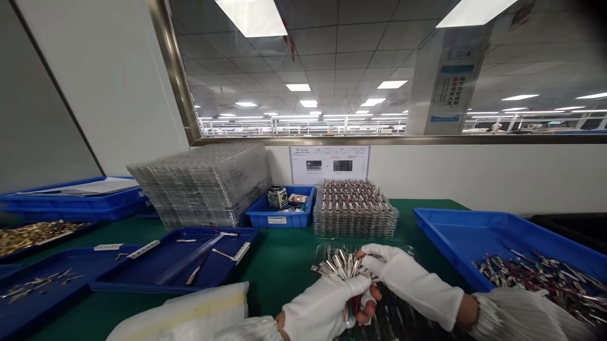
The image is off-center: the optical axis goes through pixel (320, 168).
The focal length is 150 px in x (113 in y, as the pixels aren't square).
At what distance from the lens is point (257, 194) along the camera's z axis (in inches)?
20.17

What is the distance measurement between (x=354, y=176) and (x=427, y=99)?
2.598 metres

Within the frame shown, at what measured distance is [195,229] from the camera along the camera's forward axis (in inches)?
15.50

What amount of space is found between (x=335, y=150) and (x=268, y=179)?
304 millimetres

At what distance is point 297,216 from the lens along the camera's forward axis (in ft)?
1.367

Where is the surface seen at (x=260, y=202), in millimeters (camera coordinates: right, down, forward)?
(-210, 159, 522)

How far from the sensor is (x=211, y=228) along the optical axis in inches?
15.18

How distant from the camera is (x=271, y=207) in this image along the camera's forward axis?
1.822 ft

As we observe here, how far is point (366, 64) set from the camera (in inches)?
105.63

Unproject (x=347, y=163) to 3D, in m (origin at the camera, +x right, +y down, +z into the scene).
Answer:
(0.109, -0.023, 0.599)

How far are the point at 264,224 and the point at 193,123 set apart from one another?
0.591m

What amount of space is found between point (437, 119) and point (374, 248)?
3066 millimetres

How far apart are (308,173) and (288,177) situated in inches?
3.49

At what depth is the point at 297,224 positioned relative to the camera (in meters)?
0.426

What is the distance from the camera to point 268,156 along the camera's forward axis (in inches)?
23.03

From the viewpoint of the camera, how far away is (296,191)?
64.6 cm

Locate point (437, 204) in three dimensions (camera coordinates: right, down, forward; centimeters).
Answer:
(44.9, 18.8, 57.6)
